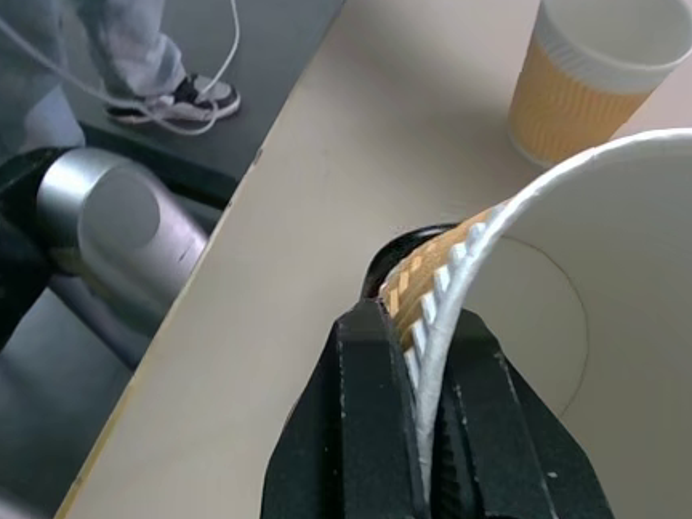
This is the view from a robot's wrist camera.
(1) Give me the depth of the point at (173, 393).
Options: 27.0 centimetres | 40.3 centimetres | 18.2 centimetres
Solution: 27.0 centimetres
(2) dist the point at (144, 93) to the point at (173, 393)?
Options: 108.7 centimetres | 53.5 centimetres | 220.8 centimetres | 448.6 centimetres
Solution: 108.7 centimetres
(3) please estimate depth for the point at (188, 492)
Options: 25.2 centimetres | 12.9 centimetres | 6.6 centimetres | 3.4 centimetres
Solution: 25.2 centimetres
(4) Is the point at (249, 314) more in the foreground than the point at (144, 93)?
Options: No | Yes
Solution: Yes
(5) Need to know if the point at (120, 444) is further from the camera than the point at (438, 16).
Options: Yes | No
Solution: No
(6) Report the depth value at the point at (577, 80).
Options: 12.8 centimetres | 28.0 centimetres
Solution: 28.0 centimetres
